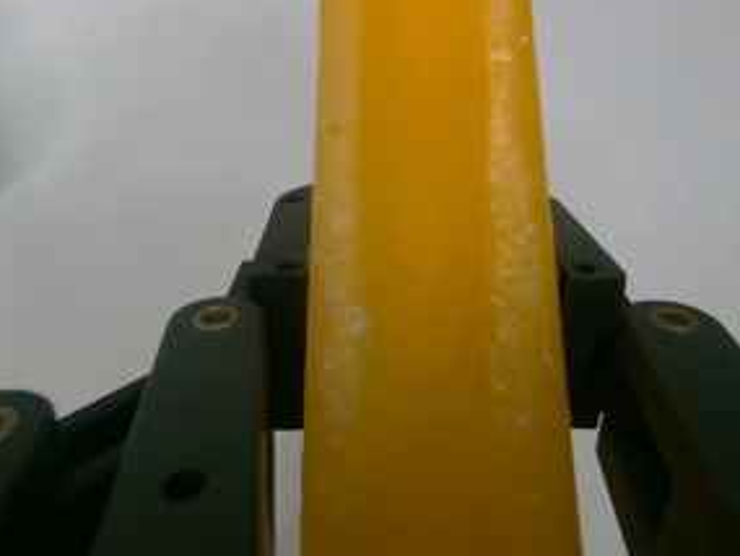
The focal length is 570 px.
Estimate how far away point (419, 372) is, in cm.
7.0
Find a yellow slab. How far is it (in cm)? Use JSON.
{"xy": [440, 476], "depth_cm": 6.7}
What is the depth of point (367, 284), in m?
0.073
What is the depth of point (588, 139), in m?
0.224
